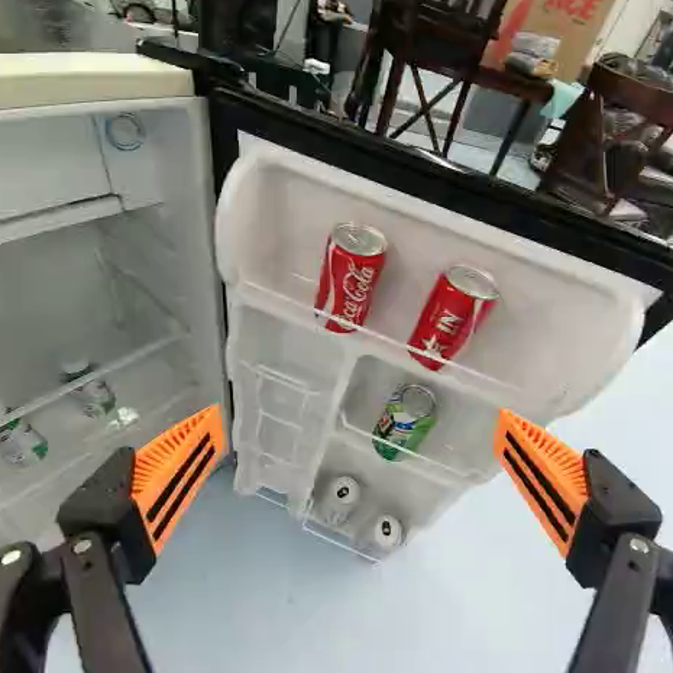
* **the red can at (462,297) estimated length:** 9 centimeters
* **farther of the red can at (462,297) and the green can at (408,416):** the green can
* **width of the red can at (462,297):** 5 centimeters
